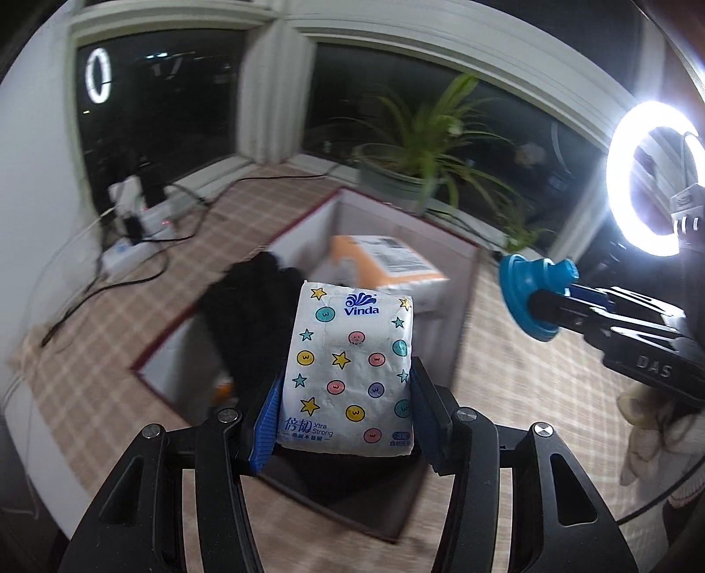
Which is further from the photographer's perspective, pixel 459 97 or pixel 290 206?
pixel 290 206

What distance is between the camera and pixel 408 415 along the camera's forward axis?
0.090 m

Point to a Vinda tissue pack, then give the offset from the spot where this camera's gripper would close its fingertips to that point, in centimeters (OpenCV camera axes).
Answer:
(353, 370), offset (0.2, -0.7, -3.5)

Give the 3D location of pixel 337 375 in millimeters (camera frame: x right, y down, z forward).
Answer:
(-3, 30, 95)

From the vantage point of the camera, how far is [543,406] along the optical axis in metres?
0.260

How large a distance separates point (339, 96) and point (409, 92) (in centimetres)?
14.6

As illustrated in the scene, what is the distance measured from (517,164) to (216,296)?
524 millimetres

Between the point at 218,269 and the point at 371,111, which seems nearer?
the point at 218,269

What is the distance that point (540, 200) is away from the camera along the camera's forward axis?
41.1cm

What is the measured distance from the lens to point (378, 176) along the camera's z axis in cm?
36.0

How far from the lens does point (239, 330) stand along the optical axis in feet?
0.586

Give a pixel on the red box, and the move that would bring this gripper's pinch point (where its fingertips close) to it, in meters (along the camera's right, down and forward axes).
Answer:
(463, 318), offset (0.096, -0.014, 0.079)

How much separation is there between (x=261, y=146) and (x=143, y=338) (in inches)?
18.42

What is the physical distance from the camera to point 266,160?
547mm

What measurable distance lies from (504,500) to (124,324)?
0.452m

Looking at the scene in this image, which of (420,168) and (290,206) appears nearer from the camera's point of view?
(420,168)

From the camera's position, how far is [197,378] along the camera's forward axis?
0.633 feet

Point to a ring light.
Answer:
(648, 176)

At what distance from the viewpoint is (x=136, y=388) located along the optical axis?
7.55 inches

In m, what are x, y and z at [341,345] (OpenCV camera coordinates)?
(-0.002, 0.020, 0.100)
